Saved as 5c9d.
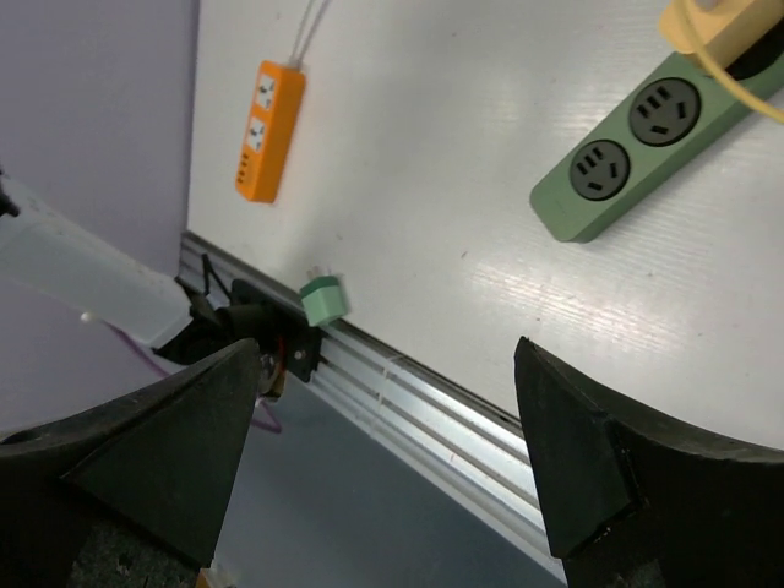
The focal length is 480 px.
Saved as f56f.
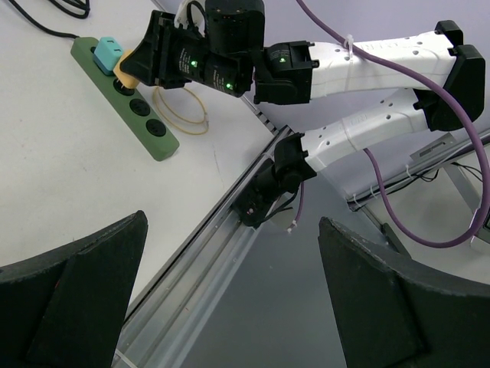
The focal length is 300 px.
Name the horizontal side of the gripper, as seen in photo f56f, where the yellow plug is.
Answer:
left
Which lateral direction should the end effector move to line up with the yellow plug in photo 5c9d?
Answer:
right
